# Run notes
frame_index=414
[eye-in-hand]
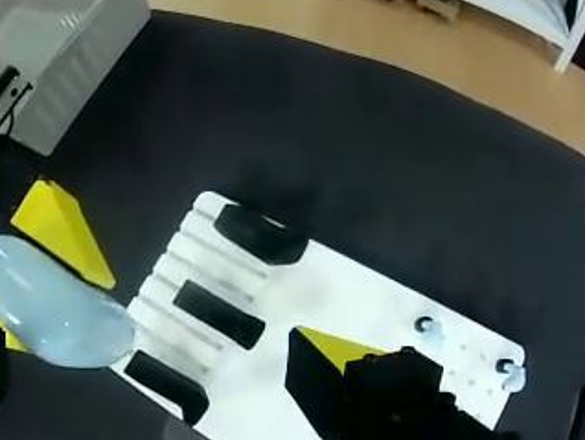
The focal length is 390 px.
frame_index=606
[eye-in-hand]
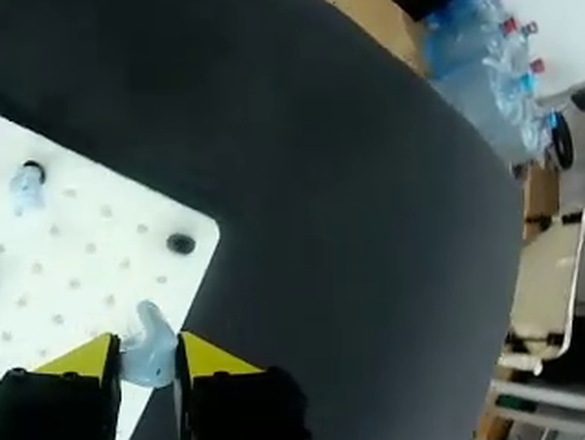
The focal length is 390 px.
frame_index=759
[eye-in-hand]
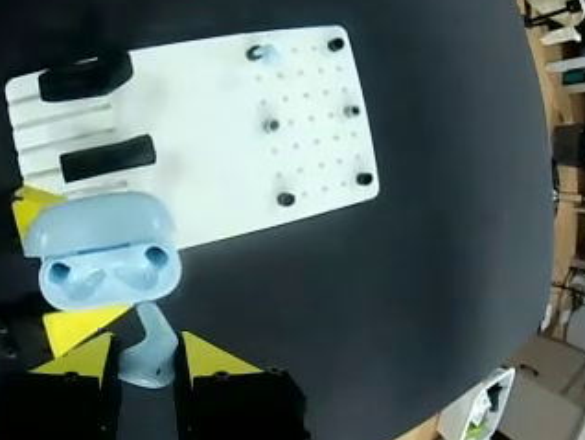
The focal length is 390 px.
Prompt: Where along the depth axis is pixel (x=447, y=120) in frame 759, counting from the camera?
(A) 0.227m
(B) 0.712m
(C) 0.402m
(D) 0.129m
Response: (C)

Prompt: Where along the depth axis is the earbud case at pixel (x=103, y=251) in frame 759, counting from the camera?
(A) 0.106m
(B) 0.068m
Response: (A)

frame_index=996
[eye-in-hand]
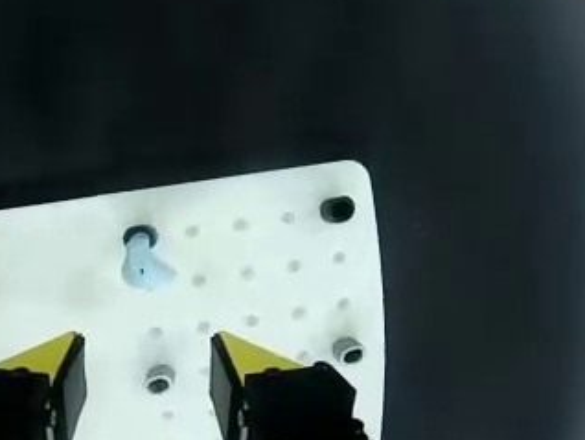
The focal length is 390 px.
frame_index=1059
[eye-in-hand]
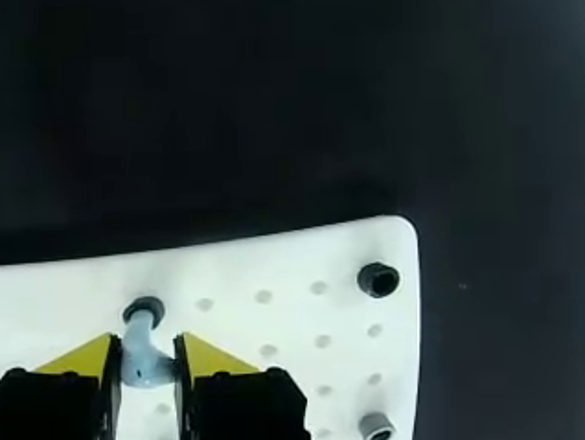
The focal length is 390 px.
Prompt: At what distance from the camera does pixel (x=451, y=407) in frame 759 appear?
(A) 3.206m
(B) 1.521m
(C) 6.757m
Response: (B)

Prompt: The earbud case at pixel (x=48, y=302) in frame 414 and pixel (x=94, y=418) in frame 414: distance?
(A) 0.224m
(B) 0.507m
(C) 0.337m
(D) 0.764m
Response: (A)

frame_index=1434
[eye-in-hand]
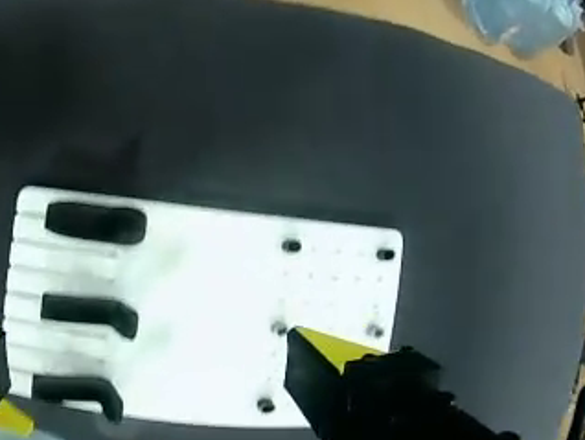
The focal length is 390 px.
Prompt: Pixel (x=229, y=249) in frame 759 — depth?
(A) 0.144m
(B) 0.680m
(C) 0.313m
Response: (C)

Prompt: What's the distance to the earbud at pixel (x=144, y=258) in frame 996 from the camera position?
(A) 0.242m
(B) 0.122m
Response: (B)

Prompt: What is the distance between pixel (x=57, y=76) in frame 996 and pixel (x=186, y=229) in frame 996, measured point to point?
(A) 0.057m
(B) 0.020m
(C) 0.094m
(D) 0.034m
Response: (C)

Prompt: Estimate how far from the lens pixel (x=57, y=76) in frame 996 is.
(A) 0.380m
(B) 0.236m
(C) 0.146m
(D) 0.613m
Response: (C)

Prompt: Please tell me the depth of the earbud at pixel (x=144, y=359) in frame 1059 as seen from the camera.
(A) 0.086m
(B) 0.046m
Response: (A)

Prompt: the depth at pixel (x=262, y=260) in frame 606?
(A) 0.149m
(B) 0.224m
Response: (B)

